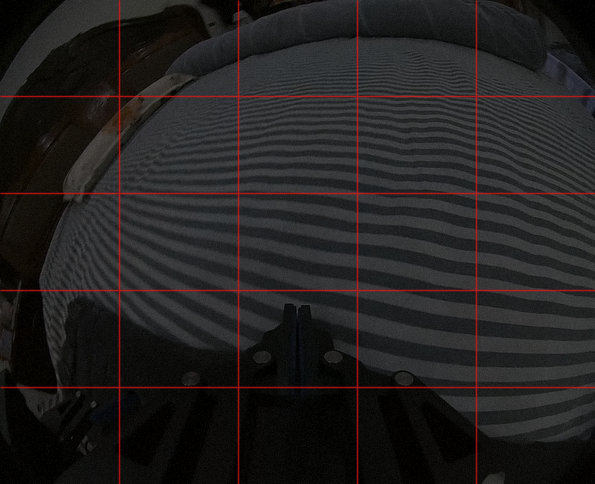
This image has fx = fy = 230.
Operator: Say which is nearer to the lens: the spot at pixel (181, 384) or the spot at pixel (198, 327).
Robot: The spot at pixel (181, 384).
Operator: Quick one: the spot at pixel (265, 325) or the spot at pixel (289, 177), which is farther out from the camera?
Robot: The spot at pixel (289, 177).
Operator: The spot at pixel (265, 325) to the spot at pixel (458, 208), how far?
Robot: 15.2 centimetres.
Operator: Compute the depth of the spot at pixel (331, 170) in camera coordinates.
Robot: 17.6 centimetres.
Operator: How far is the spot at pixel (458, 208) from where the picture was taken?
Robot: 12.7 centimetres.
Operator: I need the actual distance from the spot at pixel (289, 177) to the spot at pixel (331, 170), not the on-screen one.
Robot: 3.6 centimetres.
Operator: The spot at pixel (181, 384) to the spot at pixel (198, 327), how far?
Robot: 9.4 centimetres.
